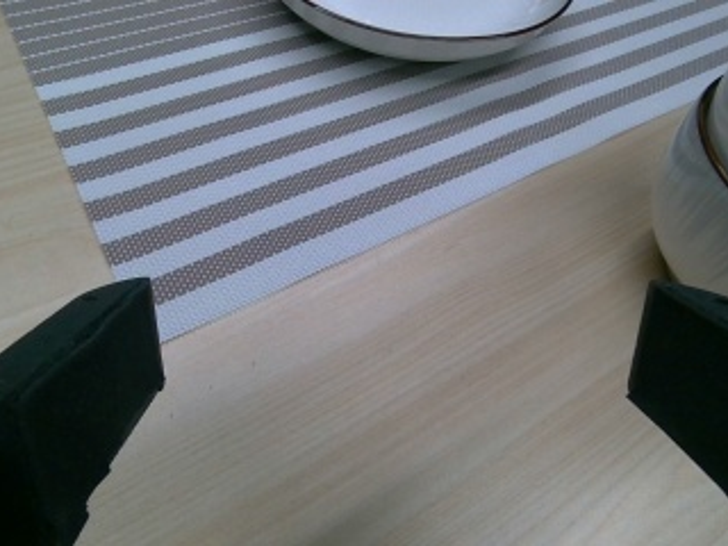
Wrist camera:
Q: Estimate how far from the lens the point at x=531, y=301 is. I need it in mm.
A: 196 mm
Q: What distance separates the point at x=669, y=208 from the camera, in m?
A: 0.180 m
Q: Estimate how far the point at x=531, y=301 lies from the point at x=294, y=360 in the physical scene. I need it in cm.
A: 9.5 cm
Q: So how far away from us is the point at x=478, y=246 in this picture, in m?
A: 0.208 m
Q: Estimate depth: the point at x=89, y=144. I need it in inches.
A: 8.3 in
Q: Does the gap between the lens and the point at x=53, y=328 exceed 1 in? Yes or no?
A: yes
